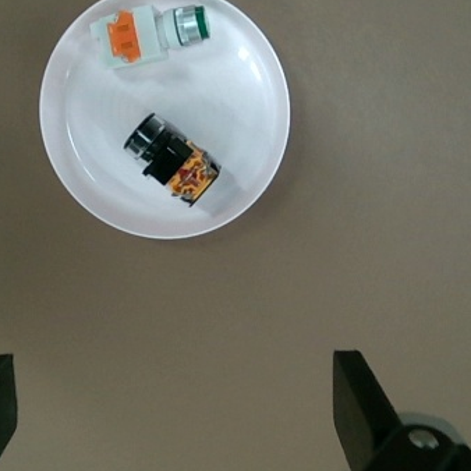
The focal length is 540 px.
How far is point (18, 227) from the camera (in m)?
0.436
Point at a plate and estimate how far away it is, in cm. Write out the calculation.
Position in the image: (220, 87)
Endpoints: (41, 110), (289, 110)
Apparent size = 289 - 41 = 248 px
Real size: about 18.3 cm
Depth = focal length * real size / apparent size = 540 * 18.3 / 248 = 39.8 cm
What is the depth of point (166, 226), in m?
0.410
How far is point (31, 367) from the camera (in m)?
0.453
